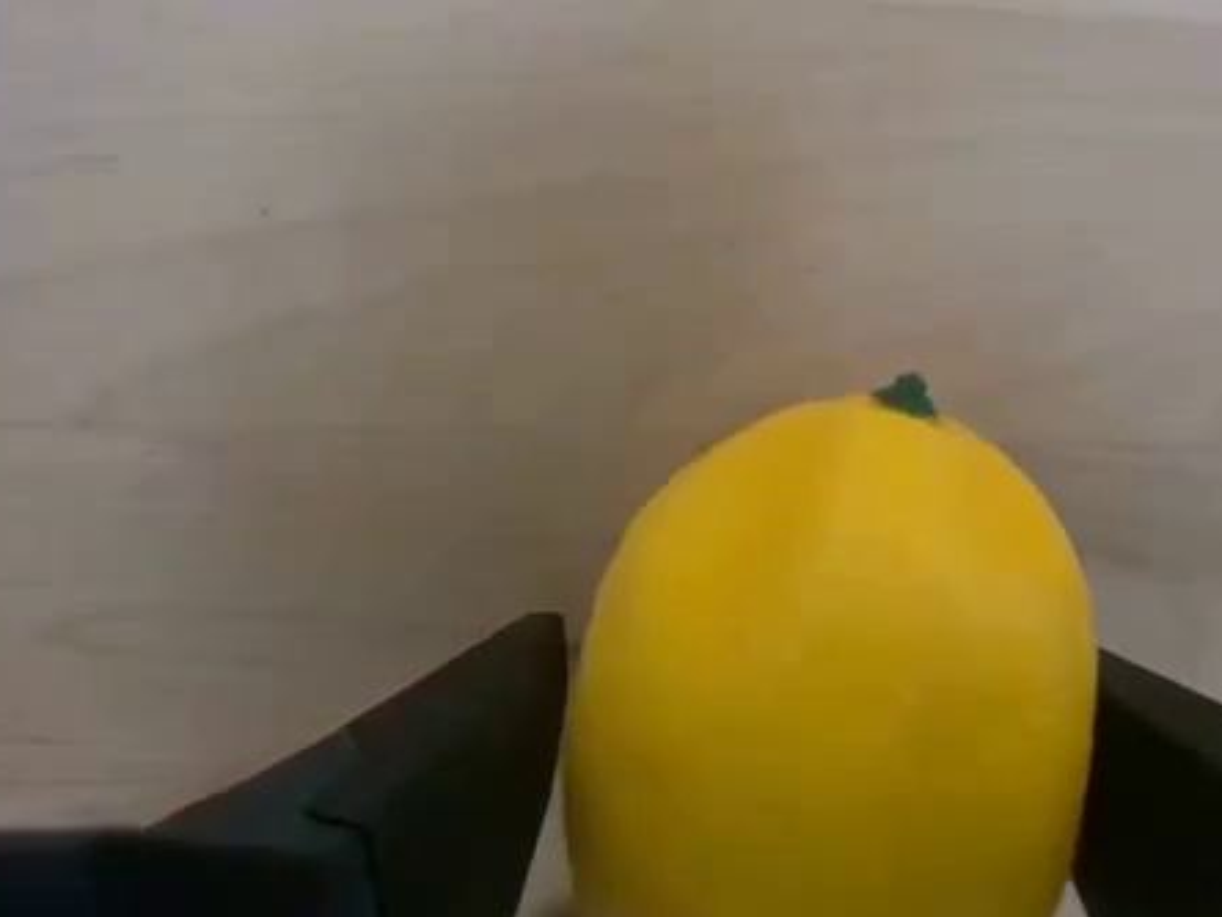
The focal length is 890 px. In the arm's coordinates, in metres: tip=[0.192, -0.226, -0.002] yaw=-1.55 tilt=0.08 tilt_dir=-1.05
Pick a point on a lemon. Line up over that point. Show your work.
Lemon: at (829, 687)
Spot straight below the gripper: (802, 653)
Gap right in the picture ≈ -0.003 m
Gap up in the picture ≈ 0.012 m (as if seen from straight overhead; perspective puts the point's pixel below the landing spot)
Picture right, in the arm's axes = (cos(yaw), sin(yaw)) = (cos(-1.55), sin(-1.55)) = (0.021, -1.000)
Picture up, in the arm's axes = (-sin(yaw), cos(yaw)) = (1.000, 0.021)
Move = gap right × picture right + gap up × picture up = -0.003 × (0.021, -1.000) + 0.012 × (1.000, 0.021) = (0.012, 0.003) m
Target = tip + move = (0.192, -0.226) + (0.012, 0.003) = (0.204, -0.223) m
Length of the move = √(0.012² + 0.003²) = 0.012 m
Already lined up (within 0.02 m)? 0.012 < 0.02, so yes
